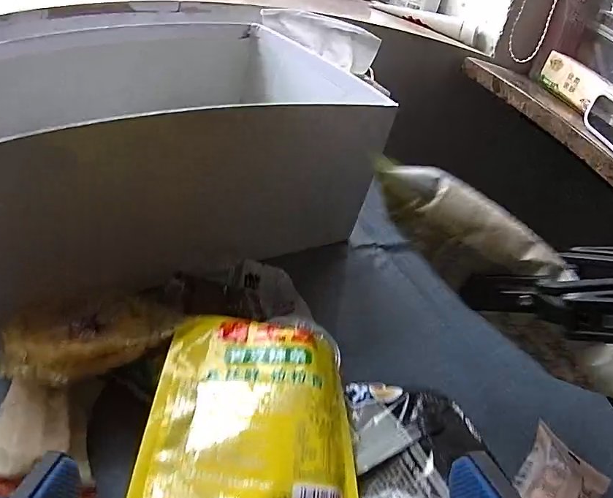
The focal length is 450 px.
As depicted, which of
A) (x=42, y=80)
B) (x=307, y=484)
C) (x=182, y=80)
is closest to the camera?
(x=307, y=484)

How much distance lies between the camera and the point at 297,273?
319mm

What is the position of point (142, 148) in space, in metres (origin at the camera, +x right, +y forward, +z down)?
(-0.078, 0.206, -0.051)

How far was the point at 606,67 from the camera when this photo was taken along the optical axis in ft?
2.294

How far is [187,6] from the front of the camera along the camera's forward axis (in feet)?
1.427

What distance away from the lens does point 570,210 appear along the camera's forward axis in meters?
1.057

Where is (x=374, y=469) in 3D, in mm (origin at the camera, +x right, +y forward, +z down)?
(30, 170, 91)

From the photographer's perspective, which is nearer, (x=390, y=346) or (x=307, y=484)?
(x=307, y=484)

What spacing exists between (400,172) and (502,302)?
0.082 meters

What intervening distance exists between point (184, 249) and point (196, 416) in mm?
124

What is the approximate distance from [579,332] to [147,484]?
18.5 cm

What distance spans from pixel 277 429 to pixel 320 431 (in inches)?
0.70

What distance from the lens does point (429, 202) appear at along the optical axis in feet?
0.708

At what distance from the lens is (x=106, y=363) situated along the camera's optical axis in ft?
0.606

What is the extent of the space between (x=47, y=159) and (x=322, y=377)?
0.519ft

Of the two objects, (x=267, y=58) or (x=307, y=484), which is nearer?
(x=307, y=484)

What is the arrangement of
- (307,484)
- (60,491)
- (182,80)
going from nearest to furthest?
(60,491) → (307,484) → (182,80)

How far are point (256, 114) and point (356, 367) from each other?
0.520 ft

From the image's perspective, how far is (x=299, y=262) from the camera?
327 millimetres

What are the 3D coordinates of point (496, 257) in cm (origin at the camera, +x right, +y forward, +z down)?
(9.7, 21.5, 0.2)

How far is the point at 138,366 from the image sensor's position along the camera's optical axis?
7.82 inches

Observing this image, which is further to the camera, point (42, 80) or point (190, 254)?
point (42, 80)

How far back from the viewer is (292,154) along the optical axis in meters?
0.269
